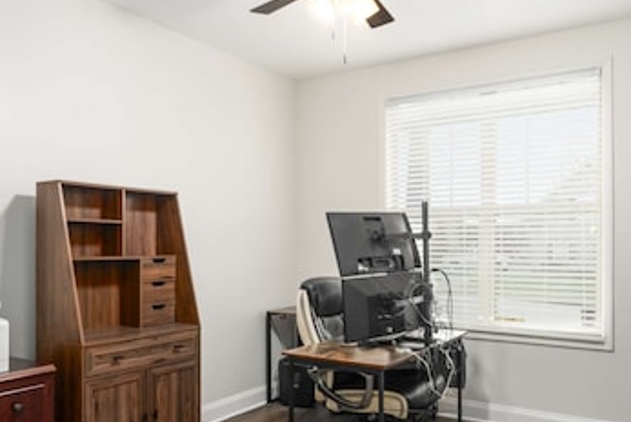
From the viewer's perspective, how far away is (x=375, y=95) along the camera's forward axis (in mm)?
4766

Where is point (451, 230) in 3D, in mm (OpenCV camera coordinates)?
(1061, 155, 4376)

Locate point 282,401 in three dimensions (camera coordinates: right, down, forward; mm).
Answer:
(-270, 1584, 4612)

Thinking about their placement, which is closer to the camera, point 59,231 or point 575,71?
point 59,231

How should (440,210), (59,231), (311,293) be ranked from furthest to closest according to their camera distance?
(440,210)
(311,293)
(59,231)

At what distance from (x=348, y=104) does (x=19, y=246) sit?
9.34ft

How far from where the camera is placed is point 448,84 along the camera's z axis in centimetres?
440

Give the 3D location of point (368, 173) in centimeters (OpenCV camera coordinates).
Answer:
(44, -30, 476)

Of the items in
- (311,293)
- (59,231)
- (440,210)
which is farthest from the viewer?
(440,210)

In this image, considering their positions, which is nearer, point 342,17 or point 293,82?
point 342,17

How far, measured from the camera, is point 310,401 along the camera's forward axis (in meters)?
4.47

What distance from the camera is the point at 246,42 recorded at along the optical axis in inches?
168

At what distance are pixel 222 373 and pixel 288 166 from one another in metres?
1.89

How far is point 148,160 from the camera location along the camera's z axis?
3.80 meters

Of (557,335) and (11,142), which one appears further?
(557,335)

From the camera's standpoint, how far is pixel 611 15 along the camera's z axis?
370cm

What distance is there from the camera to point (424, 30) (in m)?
3.95

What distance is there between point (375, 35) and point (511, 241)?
1773 millimetres

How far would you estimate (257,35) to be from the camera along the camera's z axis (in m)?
4.11

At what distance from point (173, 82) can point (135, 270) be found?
1.38 metres

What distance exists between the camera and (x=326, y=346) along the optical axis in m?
3.22

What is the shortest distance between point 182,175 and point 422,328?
77.3 inches

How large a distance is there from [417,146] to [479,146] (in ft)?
1.66
